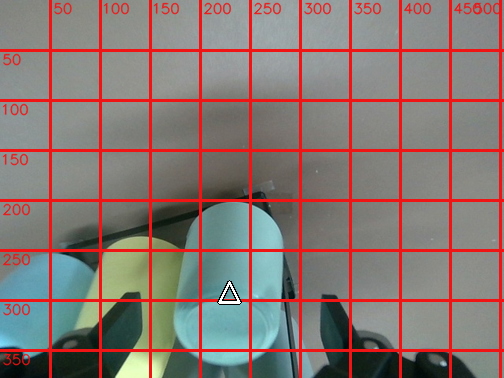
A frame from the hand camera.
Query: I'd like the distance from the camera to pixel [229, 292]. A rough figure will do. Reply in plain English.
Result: The distance between the lens and pixel [229, 292] is 6 inches.
